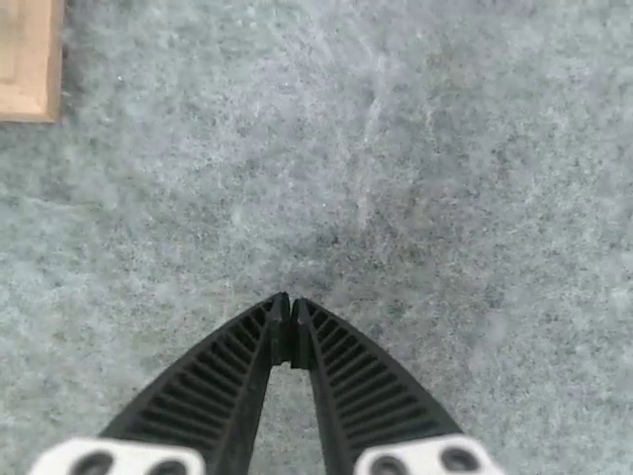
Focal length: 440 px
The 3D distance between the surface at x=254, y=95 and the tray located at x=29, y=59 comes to 7 centimeters.
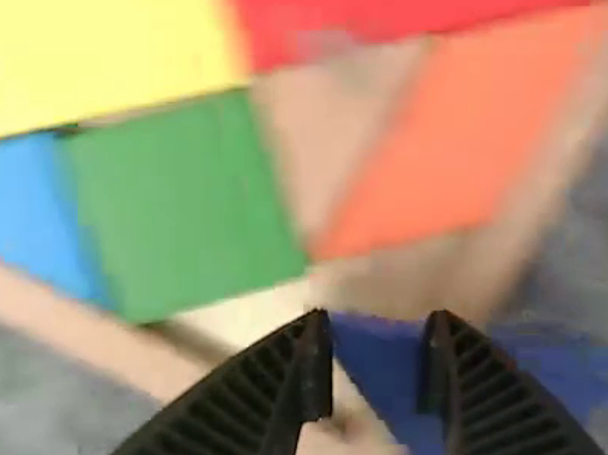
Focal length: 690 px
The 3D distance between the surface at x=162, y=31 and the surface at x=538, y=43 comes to 7 centimeters.
